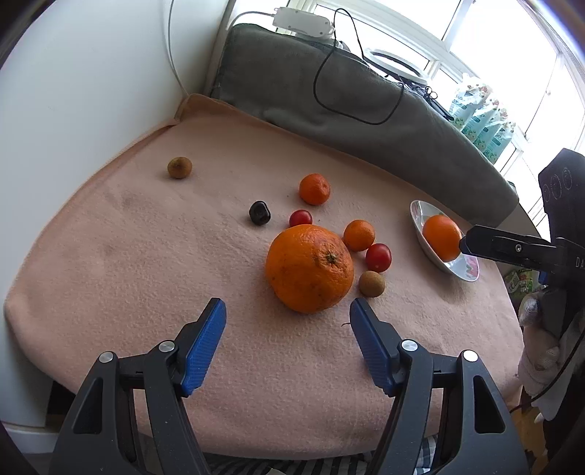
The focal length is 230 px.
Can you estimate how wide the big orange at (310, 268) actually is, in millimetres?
~67 mm
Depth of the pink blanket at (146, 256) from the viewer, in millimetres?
~162 mm
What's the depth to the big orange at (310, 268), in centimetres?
~15.7 cm
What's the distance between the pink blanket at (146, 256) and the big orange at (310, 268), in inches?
~5.3 in
